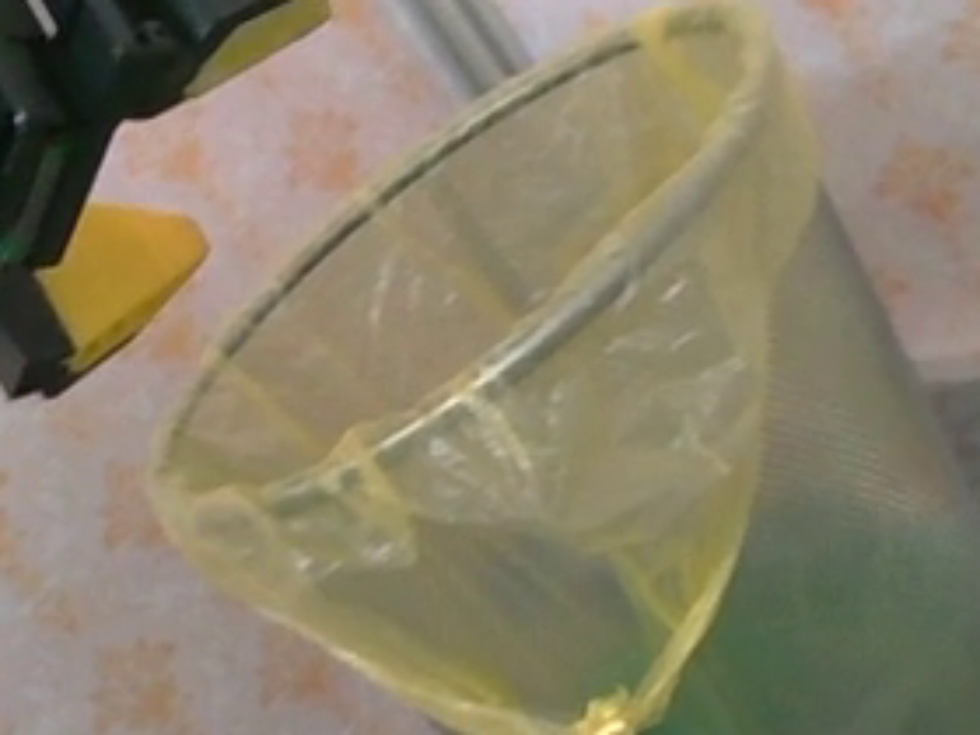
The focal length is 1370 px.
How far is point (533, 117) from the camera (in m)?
0.57
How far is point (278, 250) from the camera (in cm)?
74.8
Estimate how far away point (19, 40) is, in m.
0.29
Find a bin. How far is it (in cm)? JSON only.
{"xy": [565, 442], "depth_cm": 36.6}
